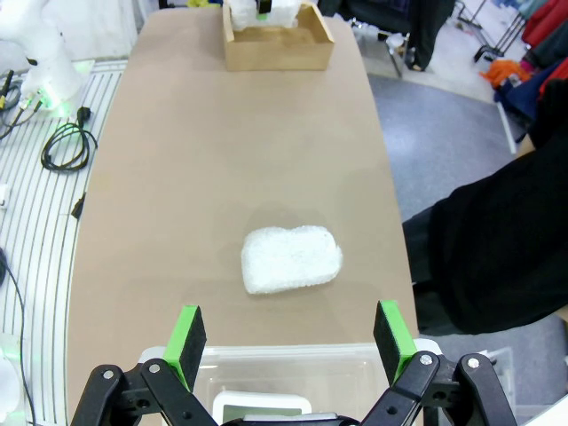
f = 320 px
Distance to pixel x=401, y=196 exceeds distance to pixel x=351, y=171 by how much, in centimeters? Return JSON.
Answer:
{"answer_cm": 110.7}
Distance to pixel x=422, y=203 exceeds distance to pixel x=413, y=225 by how much, in centimeters? Return JSON.
Answer:
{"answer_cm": 93.1}
Distance to pixel x=12, y=130 exceeds distance to pixel x=548, y=188 by how much, in centimeters? Return JSON.
Answer:
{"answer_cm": 28.4}
Report the depth value at pixel x=384, y=380. I need it in centimeters. Return JSON.
Answer:
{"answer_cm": 47.7}
Find the distance between pixel x=351, y=171 and pixel x=384, y=380. I need it in centimeters. Return JSON.
Answer:
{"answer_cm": 39.2}
